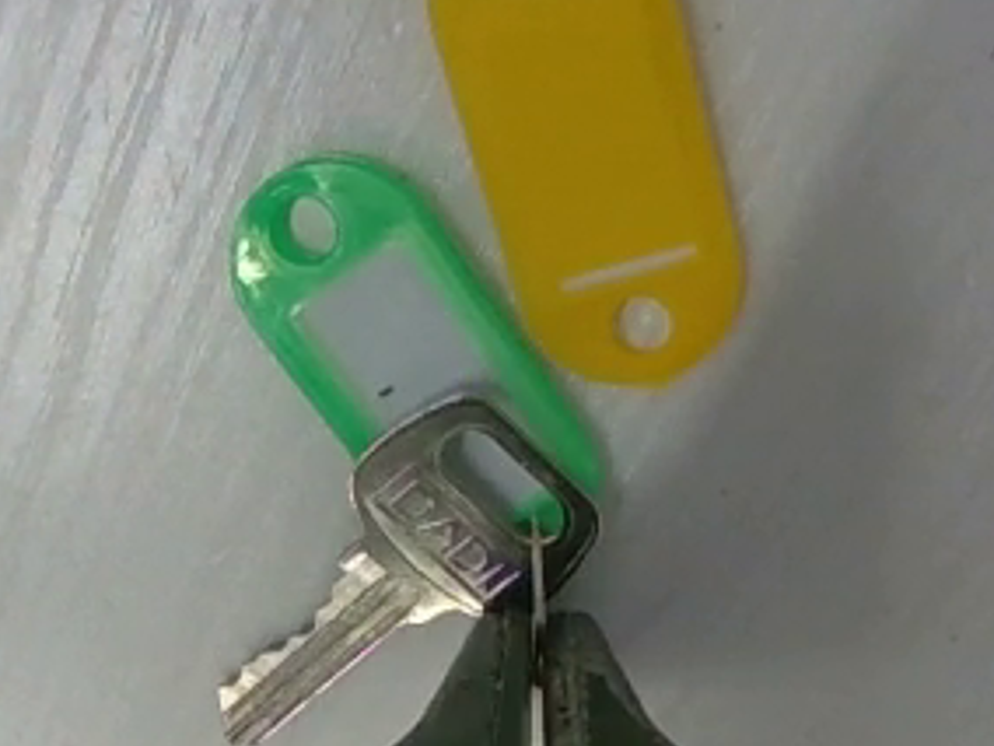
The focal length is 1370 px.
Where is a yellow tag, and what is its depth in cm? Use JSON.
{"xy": [561, 26], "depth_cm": 12.5}
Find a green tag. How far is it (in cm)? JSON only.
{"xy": [351, 278], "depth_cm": 13.7}
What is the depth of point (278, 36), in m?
0.130
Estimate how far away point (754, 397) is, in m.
0.140
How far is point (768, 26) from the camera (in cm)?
12.7
